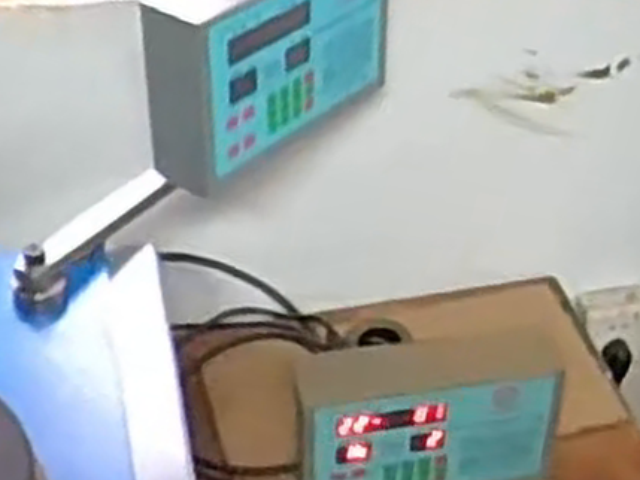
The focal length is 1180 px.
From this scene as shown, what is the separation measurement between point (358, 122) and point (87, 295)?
0.33 meters

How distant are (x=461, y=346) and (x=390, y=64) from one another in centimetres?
27.0

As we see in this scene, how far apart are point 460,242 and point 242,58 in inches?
16.07

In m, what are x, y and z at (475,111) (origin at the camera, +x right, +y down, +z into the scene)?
(0.150, -0.125, 1.127)

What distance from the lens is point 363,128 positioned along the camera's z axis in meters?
1.13

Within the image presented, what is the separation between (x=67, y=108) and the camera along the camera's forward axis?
1.05 metres

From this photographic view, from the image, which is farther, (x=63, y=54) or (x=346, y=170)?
(x=346, y=170)

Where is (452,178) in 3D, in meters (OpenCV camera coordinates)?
(0.132, -0.061, 1.162)

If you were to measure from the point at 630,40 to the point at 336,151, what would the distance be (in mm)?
304

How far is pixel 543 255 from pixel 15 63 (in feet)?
1.86

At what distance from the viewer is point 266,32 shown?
884mm

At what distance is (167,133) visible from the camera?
2.957 feet

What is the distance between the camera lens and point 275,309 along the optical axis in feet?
3.96

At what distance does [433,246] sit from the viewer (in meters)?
1.20

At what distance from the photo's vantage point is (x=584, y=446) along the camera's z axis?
41.28 inches

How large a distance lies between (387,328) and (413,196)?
134 mm

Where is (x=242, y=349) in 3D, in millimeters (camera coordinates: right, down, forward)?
(-71, 103, 1143)

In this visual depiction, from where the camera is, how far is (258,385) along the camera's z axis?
44.41 inches

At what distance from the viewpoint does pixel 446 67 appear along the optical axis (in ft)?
3.60
